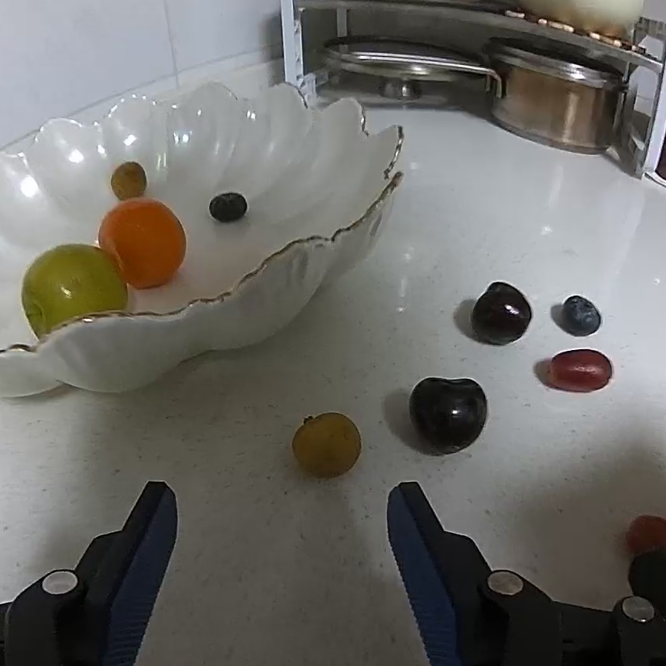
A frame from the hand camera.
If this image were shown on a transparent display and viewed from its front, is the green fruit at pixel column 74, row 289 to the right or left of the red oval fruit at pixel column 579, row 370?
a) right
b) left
b) left

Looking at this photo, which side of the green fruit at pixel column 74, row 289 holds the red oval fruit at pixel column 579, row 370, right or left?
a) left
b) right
b) right

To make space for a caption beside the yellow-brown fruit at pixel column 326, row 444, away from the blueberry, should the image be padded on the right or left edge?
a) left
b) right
a) left

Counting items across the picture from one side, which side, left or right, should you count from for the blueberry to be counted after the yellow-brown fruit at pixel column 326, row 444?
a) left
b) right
a) left

